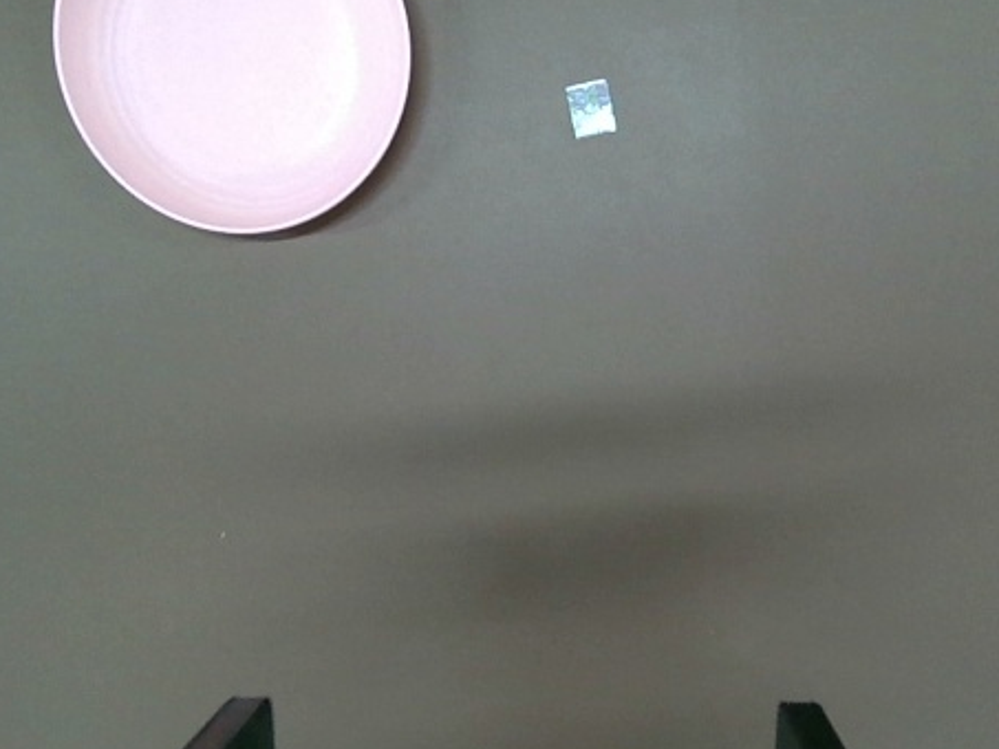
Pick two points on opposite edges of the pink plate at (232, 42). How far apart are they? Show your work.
Real size ~ 19.8 cm
Edge pixels: (54, 47), (411, 47)
Size in pixels = 411 - 54 = 357 px
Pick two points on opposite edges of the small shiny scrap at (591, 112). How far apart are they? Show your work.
Real size ~ 3.1 cm
Edge pixels: (585, 82), (596, 136)
Size in pixels = sqrt((596 - 585)**2 + (136 - 82)**2) = 55 px
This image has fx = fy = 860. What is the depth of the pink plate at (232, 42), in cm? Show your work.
Depth = focal length * real size / size in pixels = 860 * 19.8 / 357 = 47.7 cm
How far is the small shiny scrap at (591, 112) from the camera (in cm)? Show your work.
Depth = focal length * real size / size in pixels = 860 * 3.1 / 55 = 48.5 cm
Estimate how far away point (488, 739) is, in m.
0.56
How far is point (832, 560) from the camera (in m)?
0.54
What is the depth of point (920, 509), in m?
0.53
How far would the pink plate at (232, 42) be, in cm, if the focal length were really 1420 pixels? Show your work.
Depth = focal length * real size / size in pixels = 1420 * 19.8 / 357 = 78.8 cm
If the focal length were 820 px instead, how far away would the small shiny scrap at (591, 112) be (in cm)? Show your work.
Depth = focal length * real size / size in pixels = 820 * 3.1 / 55 = 46.2 cm
